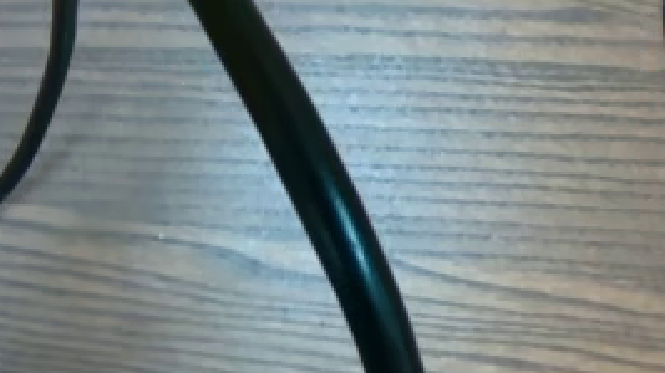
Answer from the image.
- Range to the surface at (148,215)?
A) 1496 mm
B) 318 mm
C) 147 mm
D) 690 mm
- B) 318 mm
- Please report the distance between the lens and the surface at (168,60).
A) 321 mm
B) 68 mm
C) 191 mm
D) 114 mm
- A) 321 mm
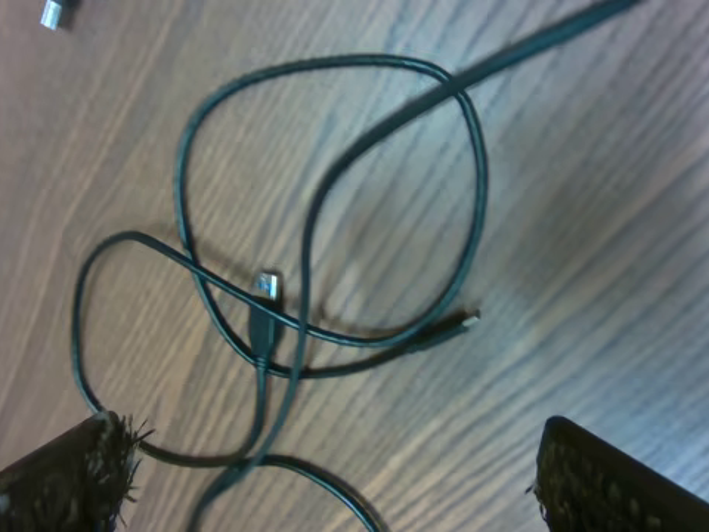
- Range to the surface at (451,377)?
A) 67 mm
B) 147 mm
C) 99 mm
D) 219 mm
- D) 219 mm
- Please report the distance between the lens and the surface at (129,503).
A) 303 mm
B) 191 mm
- A) 303 mm
